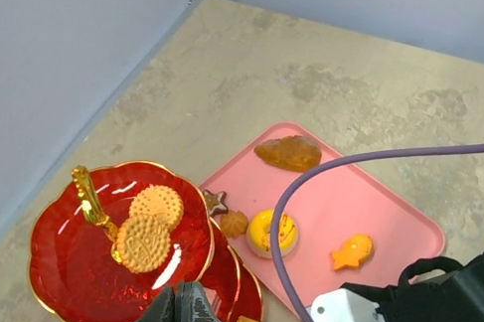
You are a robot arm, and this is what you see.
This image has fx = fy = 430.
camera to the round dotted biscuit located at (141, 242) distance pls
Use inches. 13.6 inches
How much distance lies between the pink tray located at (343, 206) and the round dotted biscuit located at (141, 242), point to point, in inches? 14.1 inches
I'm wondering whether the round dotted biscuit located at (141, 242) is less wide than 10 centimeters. Yes
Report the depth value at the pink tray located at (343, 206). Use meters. 0.601 meters
